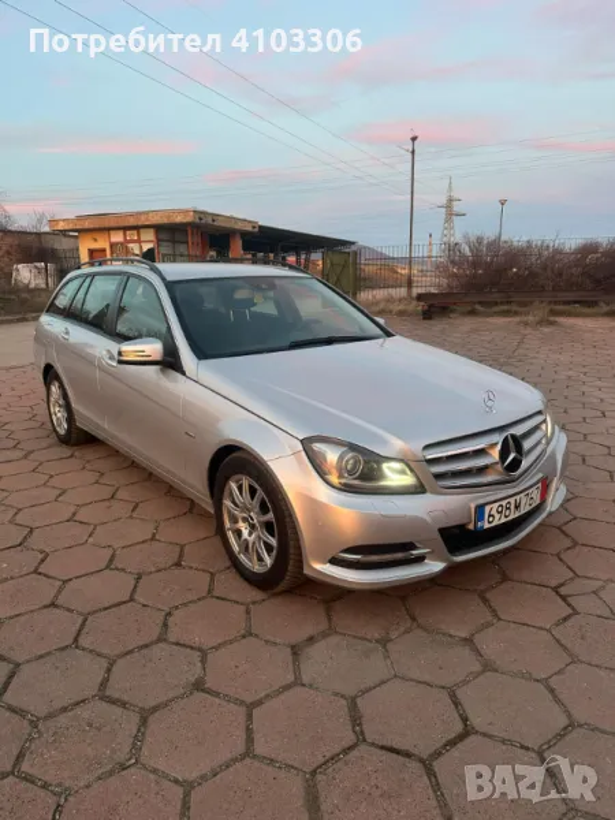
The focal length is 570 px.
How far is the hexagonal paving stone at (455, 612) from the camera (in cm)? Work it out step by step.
Opposite edges: (409, 602), (492, 619)
Actual span ≈ 37.8 cm
Apparent span = √((492 - 409)² + (619 - 602)²) = 85 px
Depth = focal length × actual span / apparent span = 570 × 37.8 / 85 = 253.5 cm
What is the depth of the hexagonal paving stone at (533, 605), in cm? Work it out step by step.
Opposite edges: (487, 594), (570, 611)
Actual span ≈ 38.3 cm
Apparent span = √((570 - 487)² + (611 - 594)²) = 85 px
Depth = focal length × actual span / apparent span = 570 × 38.3 / 85 = 256.8 cm
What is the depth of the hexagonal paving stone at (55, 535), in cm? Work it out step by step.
Opposite edges: (28, 538), (88, 536)
Actual span ≈ 34.0 cm
Apparent span = √((88 - 28)² + (538 - 536)²) = 60 px
Depth = focal length × actual span / apparent span = 570 × 34.0 / 60 = 323.0 cm
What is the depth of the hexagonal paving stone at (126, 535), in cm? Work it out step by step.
Opposite edges: (89, 542), (153, 525)
Actual span ≈ 38.2 cm
Apparent span = √((153 - 89)² + (542 - 525)²) = 66 px
Depth = focal length × actual span / apparent span = 570 × 38.2 / 66 = 329.9 cm
